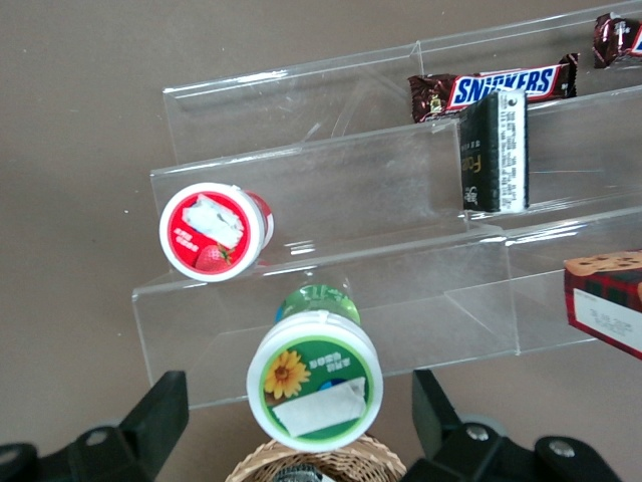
(1) Before the grasp: does the green gum at pixel (314, 378) fit within a 5 in grip aperture?
Solution: Yes.
